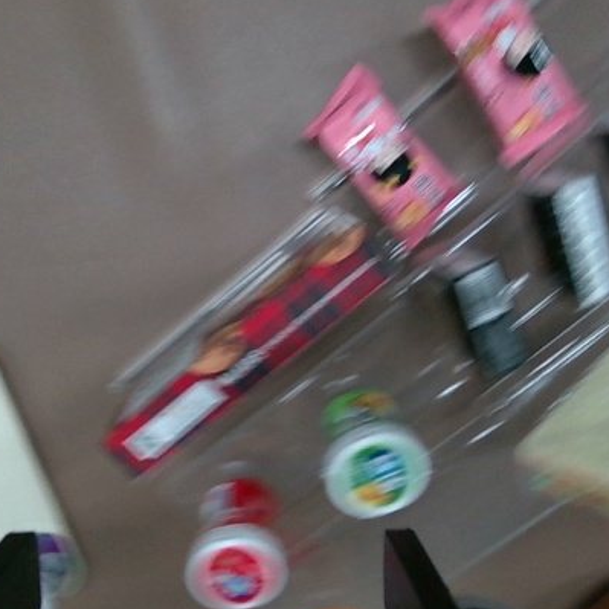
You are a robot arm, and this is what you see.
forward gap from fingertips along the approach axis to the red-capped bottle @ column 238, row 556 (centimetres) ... 21.0
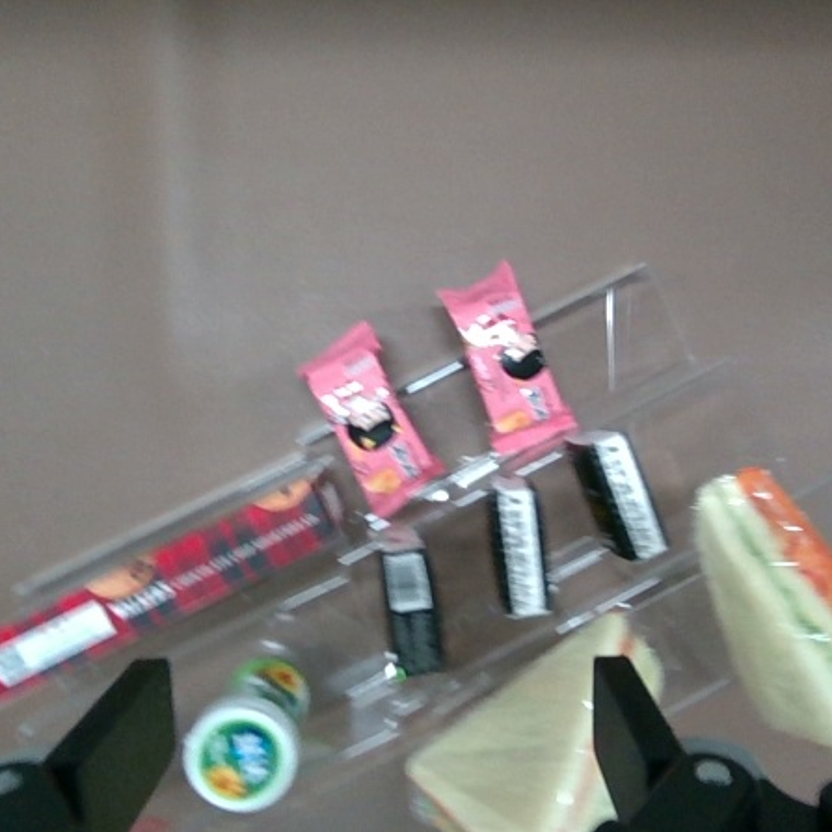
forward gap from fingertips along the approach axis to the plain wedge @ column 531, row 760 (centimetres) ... 16.9
